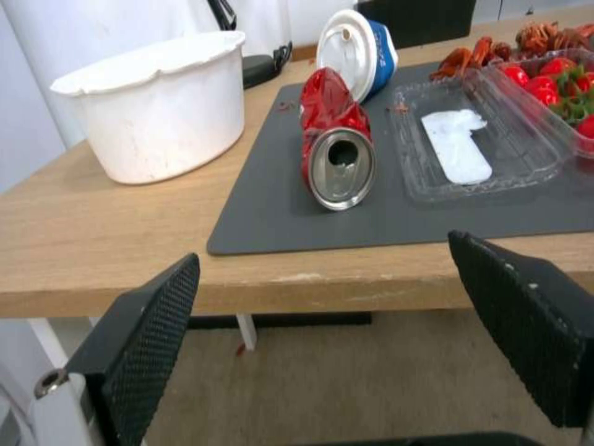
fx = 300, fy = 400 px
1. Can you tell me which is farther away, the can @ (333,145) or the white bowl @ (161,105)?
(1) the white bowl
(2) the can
(1) the white bowl
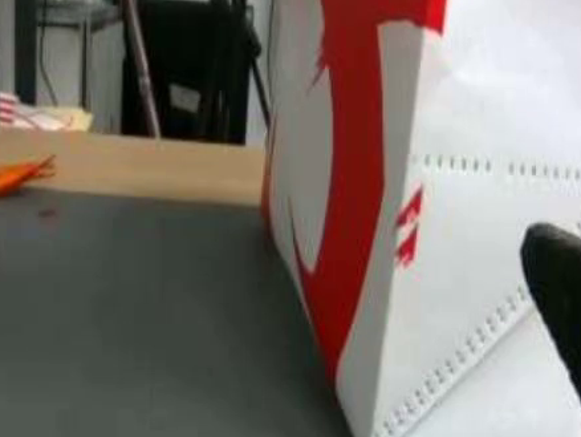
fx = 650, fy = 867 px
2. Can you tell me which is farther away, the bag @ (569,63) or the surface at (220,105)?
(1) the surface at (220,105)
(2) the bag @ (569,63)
(1) the surface at (220,105)
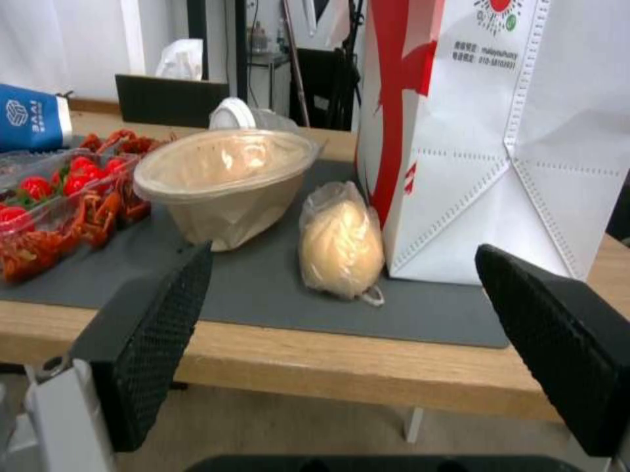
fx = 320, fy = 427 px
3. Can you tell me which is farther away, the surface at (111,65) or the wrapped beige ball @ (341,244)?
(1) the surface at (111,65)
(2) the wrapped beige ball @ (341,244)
(1) the surface at (111,65)
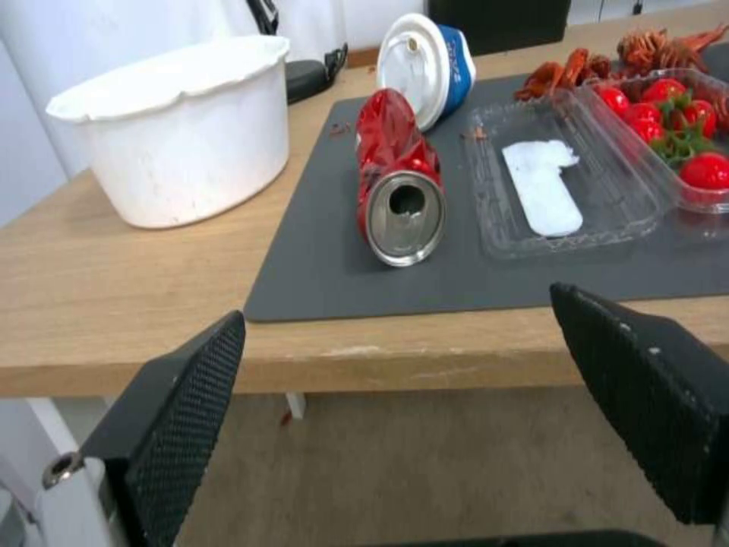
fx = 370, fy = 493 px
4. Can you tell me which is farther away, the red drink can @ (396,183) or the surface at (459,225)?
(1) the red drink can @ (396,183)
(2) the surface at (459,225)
(2) the surface at (459,225)
